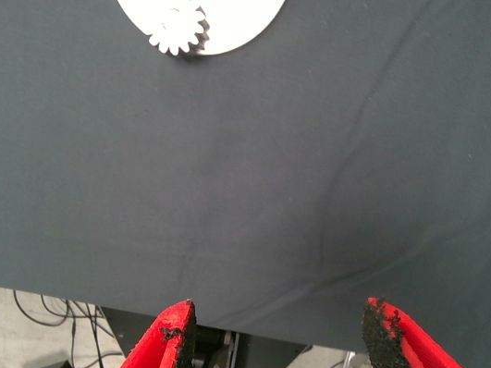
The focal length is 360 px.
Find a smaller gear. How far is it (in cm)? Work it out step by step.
Pixel: (178, 28)
Edge pixels: (153, 27), (205, 27)
Size in the image = 205 − 153 = 52 px
Physical size ≈ 3.5 cm
Depth = focal length × physical size / size in the image = 360 × 3.5 / 52 = 24.2 cm
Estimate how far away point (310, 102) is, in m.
0.277
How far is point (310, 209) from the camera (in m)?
0.301
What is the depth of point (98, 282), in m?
0.330
